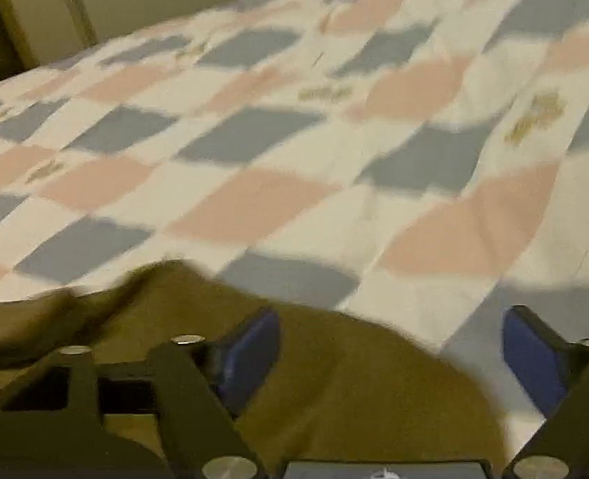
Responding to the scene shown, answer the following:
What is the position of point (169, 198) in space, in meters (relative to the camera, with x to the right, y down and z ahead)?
(-0.164, -0.050, 0.668)

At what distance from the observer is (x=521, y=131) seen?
0.470 meters

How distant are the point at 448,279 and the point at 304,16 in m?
0.649

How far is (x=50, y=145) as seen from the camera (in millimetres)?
867

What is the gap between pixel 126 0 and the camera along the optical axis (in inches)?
73.35

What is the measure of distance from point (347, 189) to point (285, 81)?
275 mm

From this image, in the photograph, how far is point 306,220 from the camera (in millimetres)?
576

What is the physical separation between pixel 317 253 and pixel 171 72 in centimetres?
54.9

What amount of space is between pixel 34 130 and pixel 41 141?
0.193ft

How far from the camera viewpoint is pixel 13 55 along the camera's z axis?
3088 mm

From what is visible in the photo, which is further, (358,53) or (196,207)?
(358,53)

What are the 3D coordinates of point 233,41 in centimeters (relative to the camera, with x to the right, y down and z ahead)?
(-12.2, -36.0, 92.4)

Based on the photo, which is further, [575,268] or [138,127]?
[138,127]

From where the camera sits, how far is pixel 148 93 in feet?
2.897

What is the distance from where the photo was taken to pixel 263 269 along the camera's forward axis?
546 millimetres

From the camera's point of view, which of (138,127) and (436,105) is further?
(138,127)

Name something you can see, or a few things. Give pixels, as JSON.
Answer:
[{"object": "garment", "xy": [322, 382]}]

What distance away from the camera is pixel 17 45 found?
1.915 m
